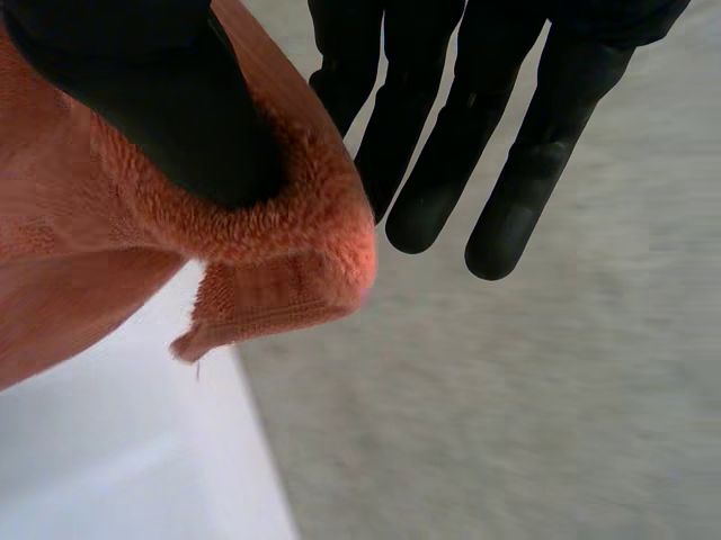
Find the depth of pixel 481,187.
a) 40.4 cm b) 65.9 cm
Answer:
b)
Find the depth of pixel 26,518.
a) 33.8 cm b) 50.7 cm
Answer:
a)
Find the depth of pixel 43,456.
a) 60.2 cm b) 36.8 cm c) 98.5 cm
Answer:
b)
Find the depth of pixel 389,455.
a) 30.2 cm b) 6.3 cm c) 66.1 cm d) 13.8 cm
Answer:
c)
